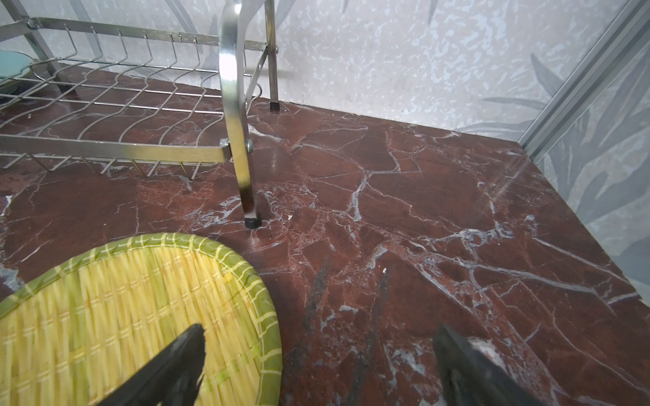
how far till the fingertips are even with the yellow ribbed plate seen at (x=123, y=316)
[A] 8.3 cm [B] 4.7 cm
B
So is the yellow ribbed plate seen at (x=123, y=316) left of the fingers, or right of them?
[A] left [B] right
A
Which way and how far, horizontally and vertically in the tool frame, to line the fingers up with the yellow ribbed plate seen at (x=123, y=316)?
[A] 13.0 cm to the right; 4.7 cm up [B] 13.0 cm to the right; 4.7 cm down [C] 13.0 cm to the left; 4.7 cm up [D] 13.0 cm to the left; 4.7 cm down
D
